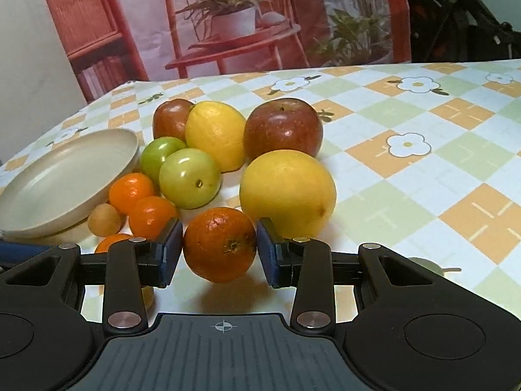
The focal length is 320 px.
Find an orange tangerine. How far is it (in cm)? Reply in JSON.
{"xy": [220, 244], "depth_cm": 13.6}
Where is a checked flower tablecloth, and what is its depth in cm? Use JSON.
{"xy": [450, 177], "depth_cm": 19.3}
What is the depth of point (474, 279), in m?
0.121
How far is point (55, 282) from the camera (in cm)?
6.8
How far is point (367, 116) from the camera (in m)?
0.304
